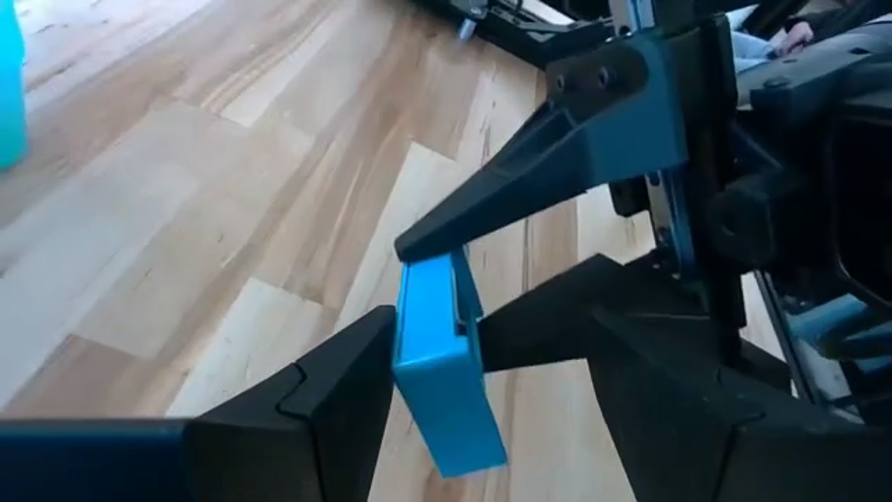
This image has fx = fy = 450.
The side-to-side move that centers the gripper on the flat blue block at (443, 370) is 1.1 centimeters left.
